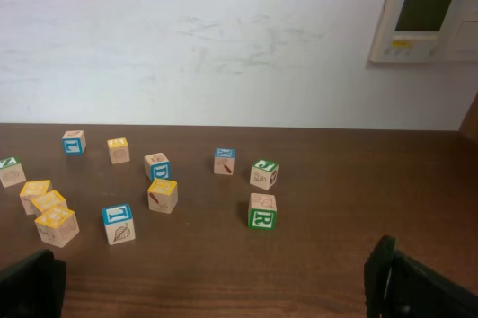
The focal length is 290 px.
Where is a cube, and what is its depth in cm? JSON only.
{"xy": [117, 215], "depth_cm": 32.4}
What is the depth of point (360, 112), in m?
0.62
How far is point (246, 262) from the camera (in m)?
0.31
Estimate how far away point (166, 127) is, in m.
0.62
